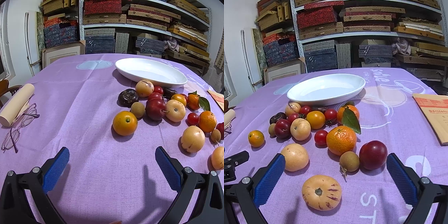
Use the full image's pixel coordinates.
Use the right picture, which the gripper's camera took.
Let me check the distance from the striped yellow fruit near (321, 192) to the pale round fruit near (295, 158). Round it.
7 centimetres.
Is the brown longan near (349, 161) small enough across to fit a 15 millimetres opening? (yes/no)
No.
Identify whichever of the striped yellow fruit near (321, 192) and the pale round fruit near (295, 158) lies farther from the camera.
The pale round fruit.
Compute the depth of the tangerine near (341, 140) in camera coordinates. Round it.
18 centimetres.
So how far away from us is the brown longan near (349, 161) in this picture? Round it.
16 centimetres.
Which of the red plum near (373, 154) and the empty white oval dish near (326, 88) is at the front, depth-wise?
The red plum.
